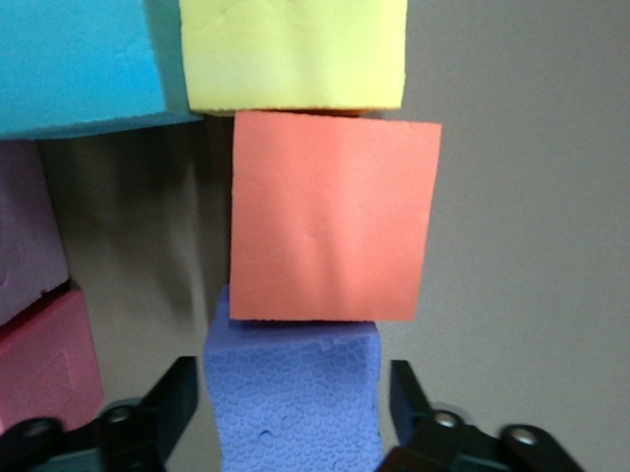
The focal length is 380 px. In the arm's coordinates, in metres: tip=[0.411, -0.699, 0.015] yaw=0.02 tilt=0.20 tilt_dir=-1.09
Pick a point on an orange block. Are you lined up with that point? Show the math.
Orange block: at (336, 217)
Where the gripper would land: (294, 384)
Error right in the picture ≈ 0.014 m
Error up in the picture ≈ 0.081 m
Picture right, in the arm's axes = (cos(yaw), sin(yaw)) = (cos(0.02), sin(0.02)) = (1.000, 0.020)
Picture up, in the arm's axes = (-sin(yaw), cos(yaw)) = (-0.020, 1.000)
Move = error right · picture right + error up · picture up = 0.014 · (1.000, 0.020) + 0.081 · (-0.020, 1.000) = (0.012, 0.081) m
Target = tip + move = (0.411, -0.699) + (0.012, 0.081) = (0.423, -0.618) m
Length of the move = √(0.012² + 0.081²) = 0.082 m
Lined up (within 0.02 m)? 0.082 ≥ 0.02, so no
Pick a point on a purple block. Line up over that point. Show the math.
Purple block: at (293, 398)
Where the gripper would land: (294, 384)
Error right in the picture ≈ -0.001 m
Error up in the picture ≈ 0.020 m, ignoring height (the point only appears below the landing spot because of the viewpoint)
Picture right, in the arm's axes = (cos(yaw), sin(yaw)) = (cos(0.02), sin(0.02)) = (1.000, 0.020)
Picture up, in the arm's axes = (-sin(yaw), cos(yaw)) = (-0.020, 1.000)
Move = error right · picture right + error up · picture up = -0.001 · (1.000, 0.020) + 0.020 · (-0.020, 1.000) = (-0.001, 0.020) m
Target = tip + move = (0.411, -0.699) + (-0.001, 0.020) = (0.410, -0.679) m
Length of the move = √((-0.001)² + 0.020²) = 0.02002 m
Lined up before moving (within 0.02 m)? 0.02002 ≥ 0.02, so no
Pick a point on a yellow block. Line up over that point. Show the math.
Yellow block: at (295, 54)
Where the gripper would land: (294, 384)
Error right in the picture ≈ 0.003 m
Error up in the picture ≈ 0.124 m
Picture right, in the arm's axes = (cos(yaw), sin(yaw)) = (cos(0.02), sin(0.02)) = (1.000, 0.020)
Picture up, in the arm's axes = (-sin(yaw), cos(yaw)) = (-0.020, 1.000)
Move = error right · picture right + error up · picture up = 0.003 · (1.000, 0.020) + 0.124 · (-0.020, 1.000) = (0.001, 0.124) m
Target = tip + move = (0.411, -0.699) + (0.001, 0.124) = (0.412, -0.575) m
Length of the move = √(0.001² + 0.124²) = 0.124 m
Lined up before moving (within 0.02 m)? 0.124 ≥ 0.02, so no
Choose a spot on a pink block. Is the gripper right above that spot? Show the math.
Pink block: at (44, 359)
Where the gripper would land: (294, 384)
Error right in the picture ≈ -0.093 m
Error up in the picture ≈ 0.026 m
Picture right, in the arm's axes = (cos(yaw), sin(yaw)) = (cos(0.02), sin(0.02)) = (1.000, 0.020)
Picture up, in the arm's axes = (-sin(yaw), cos(yaw)) = (-0.020, 1.000)
Move = error right · picture right + error up · picture up = -0.093 · (1.000, 0.020) + 0.026 · (-0.020, 1.000) = (-0.094, 0.024) m
Target = tip + move = (0.411, -0.699) + (-0.094, 0.024) = (0.317, -0.675) m
Length of the move = √((-0.094)² + 0.024²) = 0.097 m
Lined up (within 0.02 m)? 0.097 ≥ 0.02, so no
